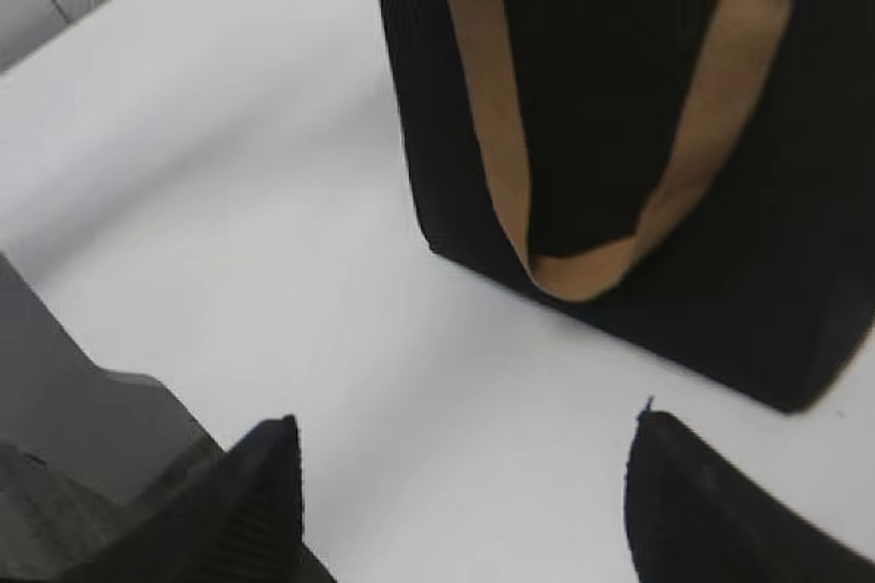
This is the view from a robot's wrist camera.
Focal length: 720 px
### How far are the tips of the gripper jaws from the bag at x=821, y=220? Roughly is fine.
About 22 centimeters from the bag at x=821, y=220.

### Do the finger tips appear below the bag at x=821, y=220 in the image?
Yes.

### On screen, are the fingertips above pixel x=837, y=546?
Yes.

